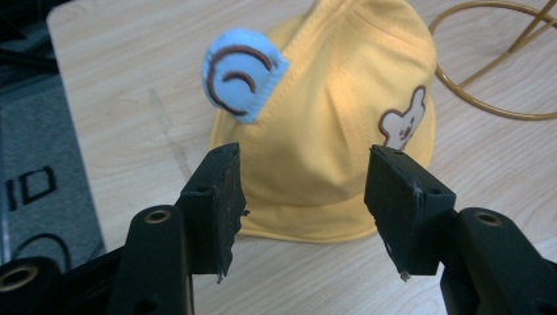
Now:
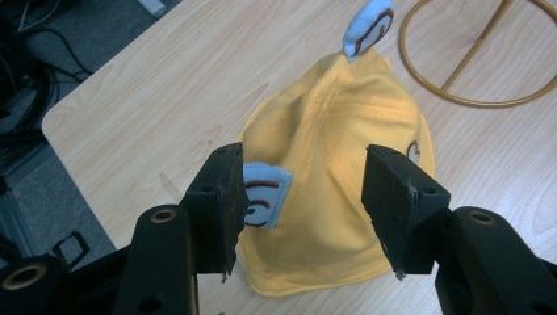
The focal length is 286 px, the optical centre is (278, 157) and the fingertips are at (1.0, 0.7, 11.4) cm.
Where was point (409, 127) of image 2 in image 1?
[422, 69]
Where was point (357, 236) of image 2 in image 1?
[338, 170]
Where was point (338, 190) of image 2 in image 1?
[331, 110]
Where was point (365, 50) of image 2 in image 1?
out of view
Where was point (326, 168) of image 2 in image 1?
[325, 84]
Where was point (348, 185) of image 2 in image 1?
[343, 107]
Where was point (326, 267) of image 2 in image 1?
[292, 210]
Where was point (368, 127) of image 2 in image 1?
[380, 57]
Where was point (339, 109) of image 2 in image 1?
[355, 25]
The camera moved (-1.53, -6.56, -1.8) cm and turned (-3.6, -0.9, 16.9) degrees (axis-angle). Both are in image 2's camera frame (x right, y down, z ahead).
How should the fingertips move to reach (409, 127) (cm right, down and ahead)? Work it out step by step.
Same point in image 1: (422, 69)
Lens distortion: small
Corrected for the turn = (422, 69) rotated by (3.6, 0.9, -16.9) degrees = (396, 8)
Shift in y = 8 - 127 = -119 px
Pixels from centre = 8 - 157 = -149 px
Depth = (focal length * move down - pixels from centre * move ahead) / shift = (286 * (-6.56) - (-149) * (-1.8)) / (-119) = (-1876.16 - 268.2) / (-119) = -2144.36 / (-119) = 18.0 cm
Right of the camera = (x - centre x) * depth / focal length = (409 - 278) * 18.0 / 286 = 8.2 cm
Down from the camera = (y - centre y) * depth / focal length = (127 - 157) * 18.0 / 286 = -1.9 cm
Offset = (right, down, depth) - fingertips = (8.2, -1.9, 18.0) - (1.0, 0.7, 11.4) = (7.2, -2.6, 6.6) cm
Would closing now pinch that exact spot? no
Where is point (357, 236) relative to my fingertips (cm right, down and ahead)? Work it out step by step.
Same point in image 1: (338, 170)
Lens distortion: small
Corrected for the turn = (338, 170) rotated by (3.6, 0.9, -16.9) degrees = (341, 134)
Shift in y = 134 - 236 = -102 px
Pixels from centre = 134 - 157 = -23 px
Depth = (focal length * move down - pixels from centre * move ahead) / shift = (286 * (-6.56) - (-23) * (-1.8)) / (-102) = (-1876.16 - 41.4) / (-102) = -1917.56 / (-102) = 18.8 cm
Right of the camera = (x - centre x) * depth / focal length = (357 - 278) * 18.8 / 286 = 5.2 cm
Down from the camera = (y - centre y) * depth / focal length = (236 - 157) * 18.8 / 286 = 5.2 cm
Offset = (right, down, depth) - fingertips = (5.2, 5.2, 18.8) - (1.0, 0.7, 11.4) = (4.2, 4.5, 7.4) cm
Would closing now pinch that exact spot? no
